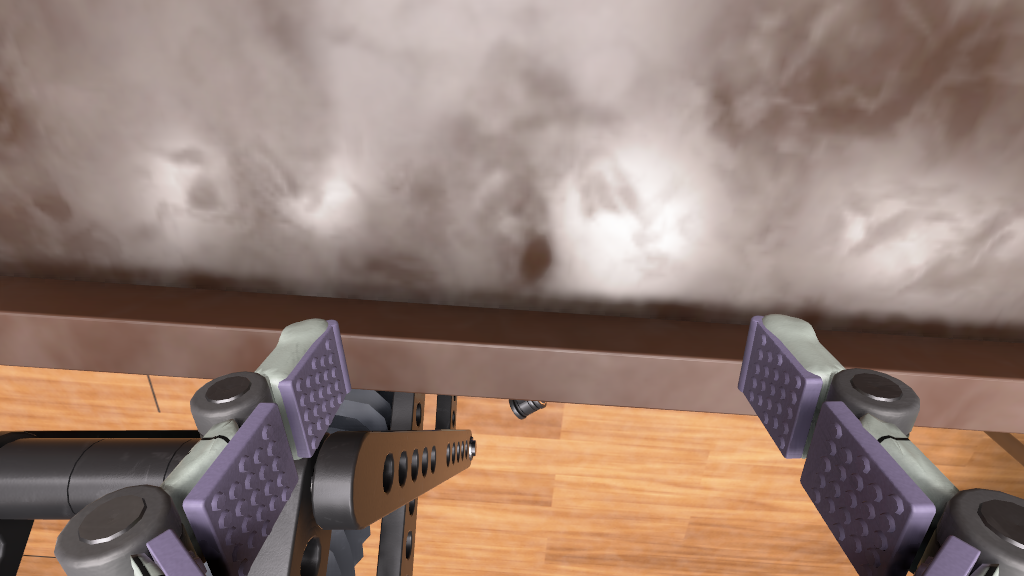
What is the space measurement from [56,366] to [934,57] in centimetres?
46.2

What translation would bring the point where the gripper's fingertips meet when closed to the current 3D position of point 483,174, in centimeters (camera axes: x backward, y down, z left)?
(-12.4, -7.5, 2.2)

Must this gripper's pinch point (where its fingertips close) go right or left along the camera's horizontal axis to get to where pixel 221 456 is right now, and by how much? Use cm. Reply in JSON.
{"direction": "left", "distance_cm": 5.9}

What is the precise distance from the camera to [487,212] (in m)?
0.272

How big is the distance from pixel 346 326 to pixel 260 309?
0.052 meters

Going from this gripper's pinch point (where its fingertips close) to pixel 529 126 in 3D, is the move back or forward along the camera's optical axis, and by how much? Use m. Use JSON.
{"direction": "forward", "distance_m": 0.113}

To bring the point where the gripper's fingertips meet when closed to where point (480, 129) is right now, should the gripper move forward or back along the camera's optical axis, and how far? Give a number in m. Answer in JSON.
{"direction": "forward", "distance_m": 0.115}

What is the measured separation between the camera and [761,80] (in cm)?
23.9

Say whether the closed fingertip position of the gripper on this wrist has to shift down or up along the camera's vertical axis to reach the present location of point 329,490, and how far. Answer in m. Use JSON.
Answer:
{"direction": "down", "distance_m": 0.087}

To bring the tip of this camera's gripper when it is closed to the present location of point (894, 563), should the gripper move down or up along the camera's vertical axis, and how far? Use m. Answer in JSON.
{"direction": "down", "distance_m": 0.027}

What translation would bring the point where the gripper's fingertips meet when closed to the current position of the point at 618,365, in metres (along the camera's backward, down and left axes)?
(-0.125, 0.023, -0.047)

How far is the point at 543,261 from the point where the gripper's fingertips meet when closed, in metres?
0.148

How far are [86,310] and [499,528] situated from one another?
1495 mm

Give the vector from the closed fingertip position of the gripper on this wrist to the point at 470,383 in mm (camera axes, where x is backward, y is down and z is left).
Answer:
(-133, 33, 30)

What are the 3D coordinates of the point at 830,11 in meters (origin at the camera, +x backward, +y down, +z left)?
(-0.226, -0.122, -0.140)

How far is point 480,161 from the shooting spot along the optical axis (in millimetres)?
260

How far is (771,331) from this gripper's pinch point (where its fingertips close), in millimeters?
57

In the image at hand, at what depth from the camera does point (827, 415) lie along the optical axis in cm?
9.9

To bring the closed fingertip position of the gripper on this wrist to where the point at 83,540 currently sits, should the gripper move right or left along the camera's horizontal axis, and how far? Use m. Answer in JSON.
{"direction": "left", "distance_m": 0.070}

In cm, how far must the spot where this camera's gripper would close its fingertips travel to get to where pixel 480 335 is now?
13.2
